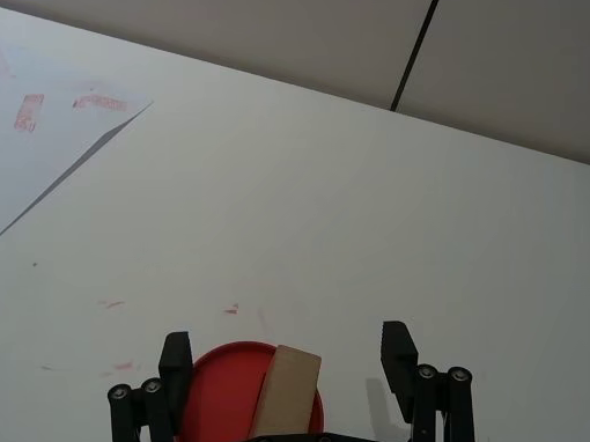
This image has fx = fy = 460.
Input: Let me know the depth of the surface at (x=244, y=59). Use meters. Tell me briefly.
Output: 0.404m or so.
Input: depth check: the surface at (x=221, y=120) vs the surface at (x=374, y=284), which is farther
Tell me briefly.
Output: Looks like the surface at (x=221, y=120).
Input: Calculate the distance from the surface at (x=244, y=59) to the surface at (x=148, y=334). Use meters. Tell me briefly.
Output: 0.269m or so.
